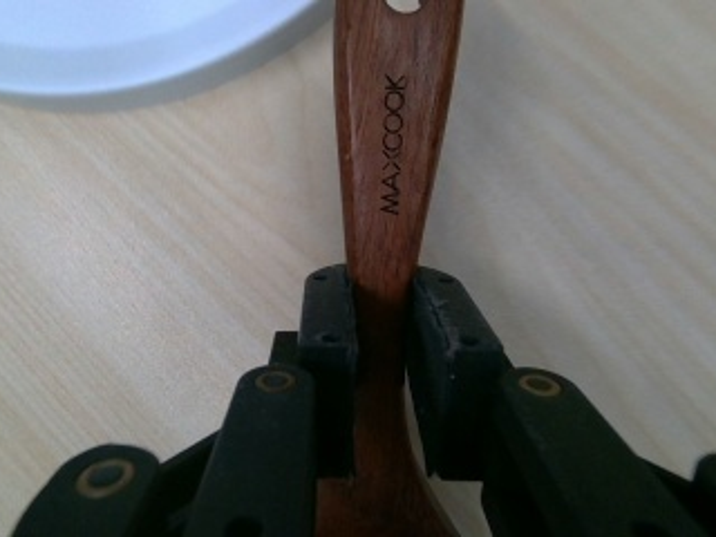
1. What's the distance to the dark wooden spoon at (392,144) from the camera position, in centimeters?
Depth: 8.6cm.
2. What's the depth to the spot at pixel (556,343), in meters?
Estimated at 0.132m.
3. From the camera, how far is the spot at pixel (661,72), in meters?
Estimated at 0.130m.
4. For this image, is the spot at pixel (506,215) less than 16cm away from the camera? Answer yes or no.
Yes.
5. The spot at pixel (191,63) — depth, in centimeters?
11.8cm or so.
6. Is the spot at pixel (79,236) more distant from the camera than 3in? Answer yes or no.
Yes.
